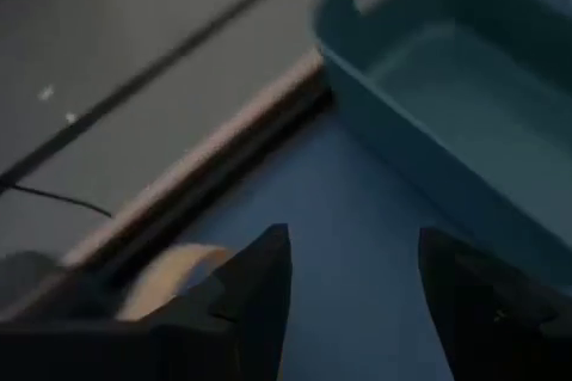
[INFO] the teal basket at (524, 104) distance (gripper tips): 20 cm
